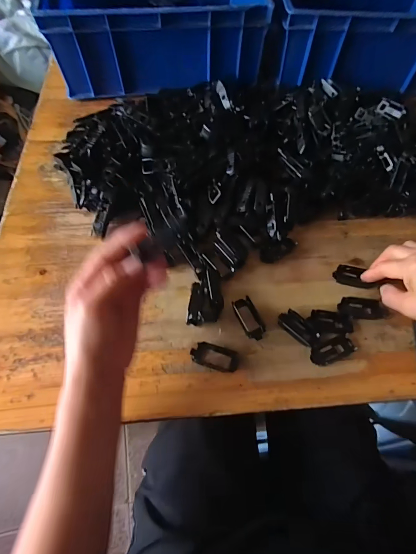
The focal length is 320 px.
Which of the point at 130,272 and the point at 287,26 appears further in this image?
the point at 287,26

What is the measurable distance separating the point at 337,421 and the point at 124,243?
33.3cm

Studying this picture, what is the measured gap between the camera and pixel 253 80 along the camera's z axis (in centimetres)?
55.3

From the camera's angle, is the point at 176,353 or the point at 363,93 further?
the point at 363,93

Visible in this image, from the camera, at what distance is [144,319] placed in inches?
14.49

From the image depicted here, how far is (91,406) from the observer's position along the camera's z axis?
0.260 meters

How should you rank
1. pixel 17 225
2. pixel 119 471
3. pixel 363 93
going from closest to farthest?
pixel 17 225, pixel 119 471, pixel 363 93

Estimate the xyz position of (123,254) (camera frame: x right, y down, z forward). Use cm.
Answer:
(-7.3, -2.0, 28.4)

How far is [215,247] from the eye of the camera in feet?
1.329

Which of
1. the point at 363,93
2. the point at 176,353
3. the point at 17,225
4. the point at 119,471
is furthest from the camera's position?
the point at 363,93

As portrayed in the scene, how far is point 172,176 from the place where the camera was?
0.428 metres

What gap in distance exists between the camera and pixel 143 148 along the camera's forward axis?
43.8 centimetres

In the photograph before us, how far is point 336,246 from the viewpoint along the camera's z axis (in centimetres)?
41.6

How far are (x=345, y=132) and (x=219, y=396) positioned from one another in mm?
375

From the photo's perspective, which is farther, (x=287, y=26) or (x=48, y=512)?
(x=287, y=26)

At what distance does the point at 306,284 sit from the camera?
0.389 meters

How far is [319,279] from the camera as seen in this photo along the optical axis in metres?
0.392

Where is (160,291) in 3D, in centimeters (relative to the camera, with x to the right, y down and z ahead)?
(-5.5, 1.8, 38.6)

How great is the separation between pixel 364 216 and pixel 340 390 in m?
0.243

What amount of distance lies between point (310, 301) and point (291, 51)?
41.0cm

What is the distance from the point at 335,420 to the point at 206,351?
194 mm

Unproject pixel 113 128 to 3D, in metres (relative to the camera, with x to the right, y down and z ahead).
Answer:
(-0.131, -0.207, 0.454)

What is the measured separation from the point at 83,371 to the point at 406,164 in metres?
0.444
